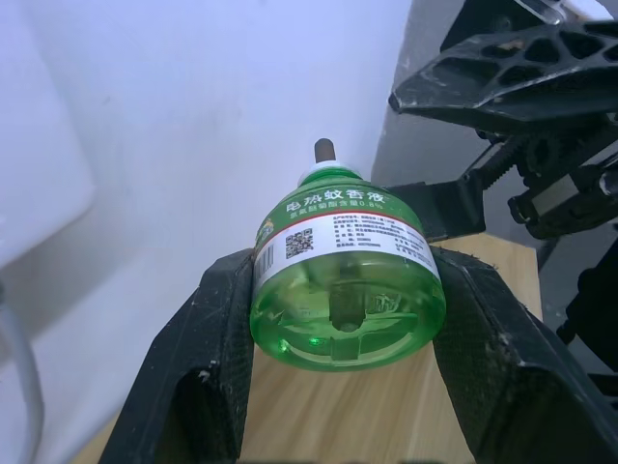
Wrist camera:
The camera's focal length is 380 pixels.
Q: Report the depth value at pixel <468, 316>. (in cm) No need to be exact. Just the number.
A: 7
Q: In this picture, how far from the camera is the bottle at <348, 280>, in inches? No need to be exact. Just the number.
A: 3
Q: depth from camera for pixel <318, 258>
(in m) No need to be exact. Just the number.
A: 0.07
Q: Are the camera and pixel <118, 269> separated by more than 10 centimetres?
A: Yes.
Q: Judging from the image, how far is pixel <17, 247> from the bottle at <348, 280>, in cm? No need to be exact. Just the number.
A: 13
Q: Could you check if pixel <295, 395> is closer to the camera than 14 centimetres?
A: No.
